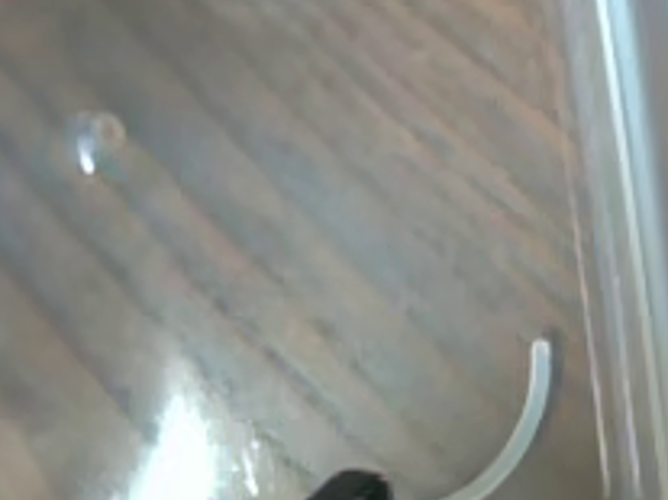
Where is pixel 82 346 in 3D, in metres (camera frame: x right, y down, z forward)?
(-0.042, 0.016, 0.201)

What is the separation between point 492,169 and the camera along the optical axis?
0.595 feet

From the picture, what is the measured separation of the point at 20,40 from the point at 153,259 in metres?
0.048

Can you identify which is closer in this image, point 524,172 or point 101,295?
point 524,172

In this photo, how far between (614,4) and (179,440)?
0.352ft

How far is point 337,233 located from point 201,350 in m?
0.031

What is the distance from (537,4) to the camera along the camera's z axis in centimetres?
18.0

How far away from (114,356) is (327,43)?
6.6 cm

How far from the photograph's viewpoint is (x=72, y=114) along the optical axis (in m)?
0.202

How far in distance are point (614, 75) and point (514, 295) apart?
42mm

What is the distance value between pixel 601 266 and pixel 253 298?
2.41 inches

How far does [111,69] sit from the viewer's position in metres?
0.201

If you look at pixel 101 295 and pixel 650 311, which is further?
pixel 101 295

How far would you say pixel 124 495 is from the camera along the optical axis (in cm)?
19.8

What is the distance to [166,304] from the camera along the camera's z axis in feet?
0.645

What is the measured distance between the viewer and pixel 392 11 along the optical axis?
0.187m

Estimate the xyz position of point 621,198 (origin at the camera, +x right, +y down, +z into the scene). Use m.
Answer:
(0.049, -0.009, 0.175)

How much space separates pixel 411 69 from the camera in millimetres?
186

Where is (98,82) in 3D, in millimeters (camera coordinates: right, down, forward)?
(-41, -31, 201)

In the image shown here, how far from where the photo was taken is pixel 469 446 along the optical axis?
0.595ft

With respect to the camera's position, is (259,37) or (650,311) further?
(259,37)
